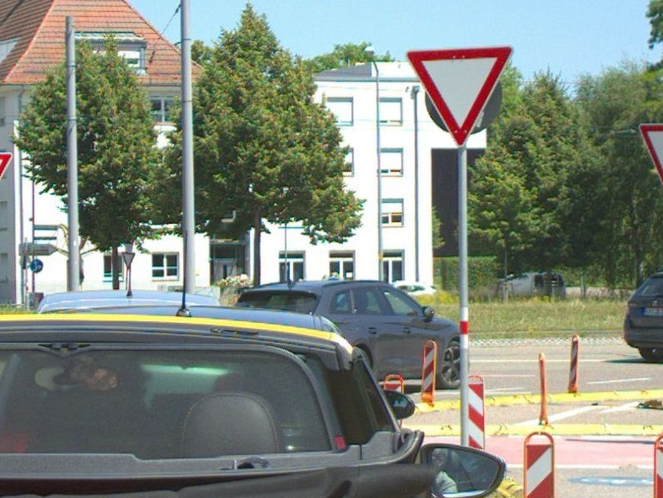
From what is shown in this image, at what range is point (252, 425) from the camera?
574cm

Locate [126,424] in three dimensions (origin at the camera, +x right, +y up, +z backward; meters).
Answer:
(-0.41, -0.35, -5.74)

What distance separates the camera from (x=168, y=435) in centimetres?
571

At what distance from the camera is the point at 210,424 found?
5.73m

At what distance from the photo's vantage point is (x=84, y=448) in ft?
18.7

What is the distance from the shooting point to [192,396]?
5.74 m

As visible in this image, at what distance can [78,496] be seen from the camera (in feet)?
15.9

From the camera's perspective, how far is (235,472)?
5733 millimetres

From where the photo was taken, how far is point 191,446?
18.7 feet

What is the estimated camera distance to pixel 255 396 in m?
5.75

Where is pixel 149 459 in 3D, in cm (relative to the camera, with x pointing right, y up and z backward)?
(-36, -41, -571)
